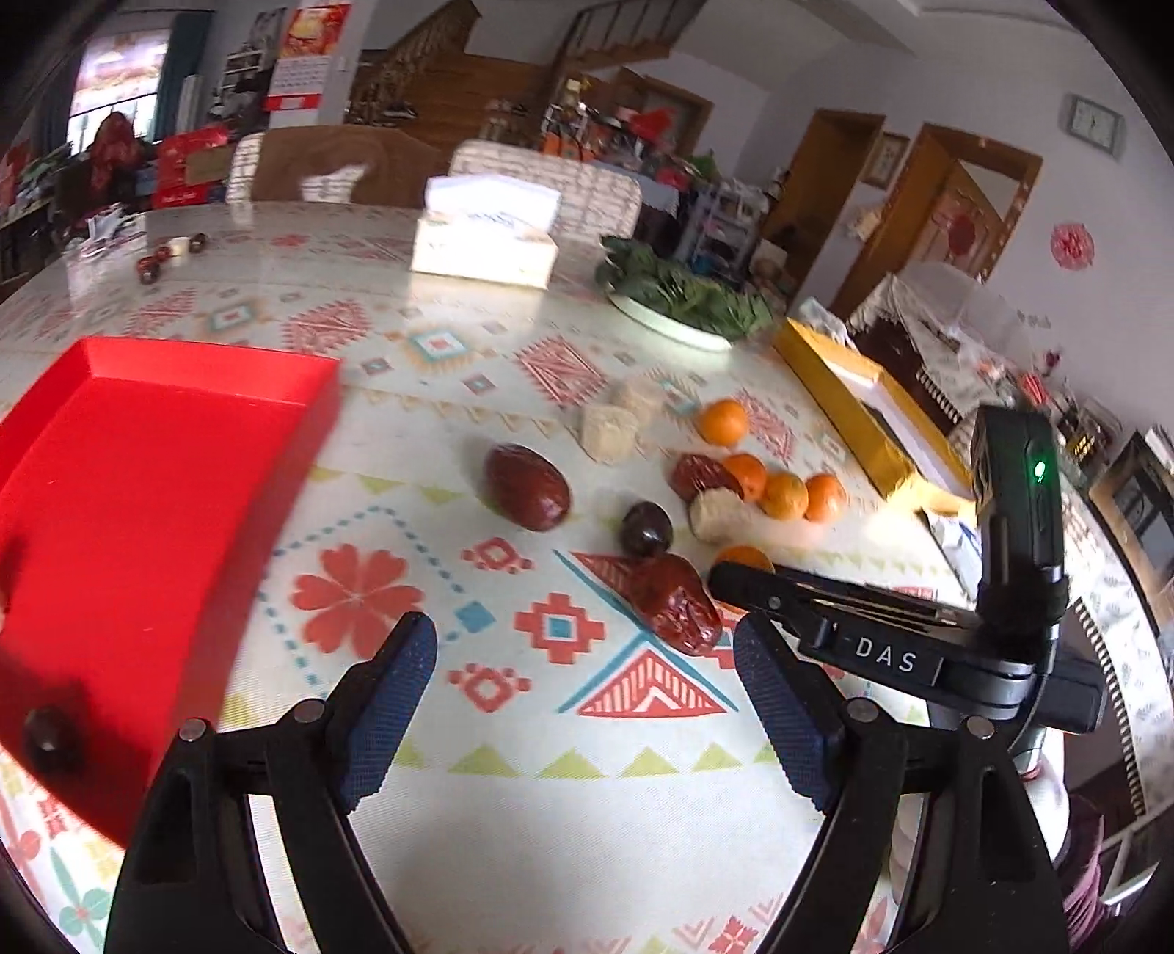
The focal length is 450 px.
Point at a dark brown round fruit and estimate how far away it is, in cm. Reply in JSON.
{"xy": [646, 531], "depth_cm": 20.8}
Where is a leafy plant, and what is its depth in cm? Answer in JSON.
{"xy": [662, 286], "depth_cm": 43.6}
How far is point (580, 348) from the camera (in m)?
0.36
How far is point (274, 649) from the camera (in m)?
0.13
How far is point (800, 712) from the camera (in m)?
0.07
